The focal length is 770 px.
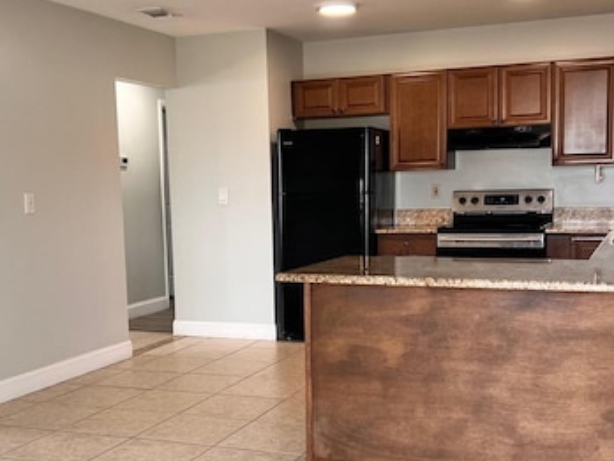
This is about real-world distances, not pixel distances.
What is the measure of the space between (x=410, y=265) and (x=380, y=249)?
9.18ft

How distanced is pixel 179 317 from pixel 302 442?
2.98 meters

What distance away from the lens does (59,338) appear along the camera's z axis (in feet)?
16.2

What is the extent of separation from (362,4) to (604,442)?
3.41m

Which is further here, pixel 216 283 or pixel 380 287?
pixel 216 283

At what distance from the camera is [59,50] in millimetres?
4961

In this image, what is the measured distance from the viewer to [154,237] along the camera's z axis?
7.70m

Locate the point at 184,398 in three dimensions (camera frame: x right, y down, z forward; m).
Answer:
(-0.73, 0.99, 4.51)

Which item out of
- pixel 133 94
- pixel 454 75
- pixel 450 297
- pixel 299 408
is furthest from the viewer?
pixel 133 94

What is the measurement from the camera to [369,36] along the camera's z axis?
6432 mm

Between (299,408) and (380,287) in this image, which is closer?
(380,287)

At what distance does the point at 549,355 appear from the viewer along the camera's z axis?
2.85 meters

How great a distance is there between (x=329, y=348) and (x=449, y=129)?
330 cm

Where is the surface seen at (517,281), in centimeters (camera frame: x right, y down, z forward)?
(75, 18, 278)

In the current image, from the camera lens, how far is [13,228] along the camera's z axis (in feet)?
15.0

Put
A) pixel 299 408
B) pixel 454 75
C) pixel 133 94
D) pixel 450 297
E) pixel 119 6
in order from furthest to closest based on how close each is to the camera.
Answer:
1. pixel 133 94
2. pixel 454 75
3. pixel 119 6
4. pixel 299 408
5. pixel 450 297

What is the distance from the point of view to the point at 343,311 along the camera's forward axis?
3158 mm

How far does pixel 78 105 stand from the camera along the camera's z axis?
5.13 meters

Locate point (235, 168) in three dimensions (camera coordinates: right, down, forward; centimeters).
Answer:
(-57, -48, 615)

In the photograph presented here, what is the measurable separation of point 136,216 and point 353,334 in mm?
4674

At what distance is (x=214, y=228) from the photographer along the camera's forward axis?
246 inches

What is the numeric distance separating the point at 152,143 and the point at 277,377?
354 centimetres

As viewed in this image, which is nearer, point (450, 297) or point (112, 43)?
point (450, 297)
